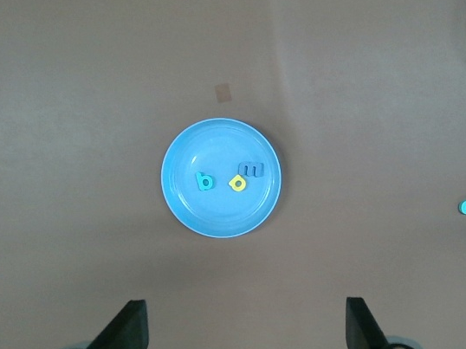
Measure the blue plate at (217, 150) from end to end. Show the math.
Physical size ≈ 19.8 cm
Opposite edges: (161, 178), (281, 178)
Size in pixels = 281 - 161 = 120 px
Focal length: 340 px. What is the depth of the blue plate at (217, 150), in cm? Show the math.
Depth = focal length × physical size / size in pixels = 340 × 19.8 / 120 = 56.1 cm
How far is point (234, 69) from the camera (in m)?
0.559
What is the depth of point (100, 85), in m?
0.564
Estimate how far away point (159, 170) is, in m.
0.577
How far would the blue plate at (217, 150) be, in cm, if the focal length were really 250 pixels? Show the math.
Depth = focal length × physical size / size in pixels = 250 × 19.8 / 120 = 41.2 cm
